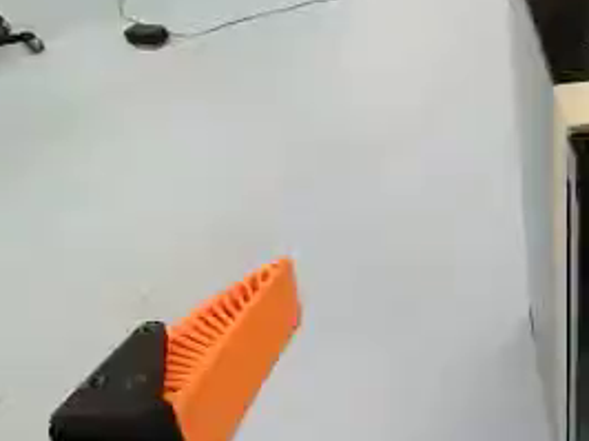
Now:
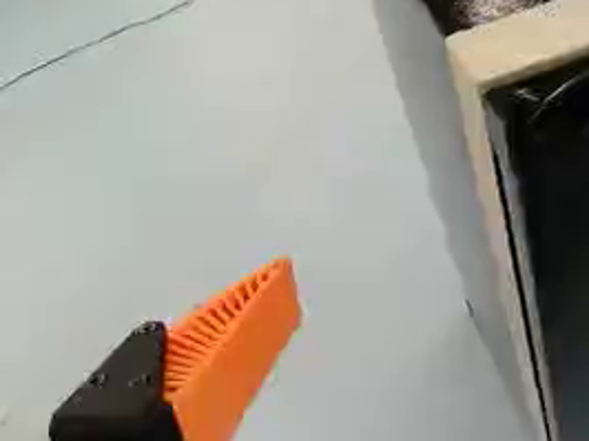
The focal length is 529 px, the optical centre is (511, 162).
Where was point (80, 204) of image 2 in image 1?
[239, 142]
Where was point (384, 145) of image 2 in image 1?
[492, 151]
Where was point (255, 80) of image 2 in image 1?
[398, 69]
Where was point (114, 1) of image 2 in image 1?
out of view
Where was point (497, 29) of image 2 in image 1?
out of view
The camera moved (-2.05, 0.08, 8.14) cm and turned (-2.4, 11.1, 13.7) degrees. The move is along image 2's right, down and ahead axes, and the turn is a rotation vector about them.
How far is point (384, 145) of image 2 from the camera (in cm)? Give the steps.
In image 1: (492, 151)
Lens distortion: small
Without the rotation = (492, 151) rotated by (2.4, -11.1, -13.7) degrees = (383, 146)
Disparity in x = 383 - 384 = -1 px, too small to triangulate
Estimated depth ≈ 143.8 cm
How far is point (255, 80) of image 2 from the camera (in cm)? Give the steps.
In image 1: (398, 69)
Lens distortion: small
Without the rotation = (398, 69) rotated by (2.4, -11.1, -13.7) degrees = (261, 84)
Disparity in x = 261 - 255 = 6 px, too small to triangulate
Estimated depth ≈ 175.1 cm
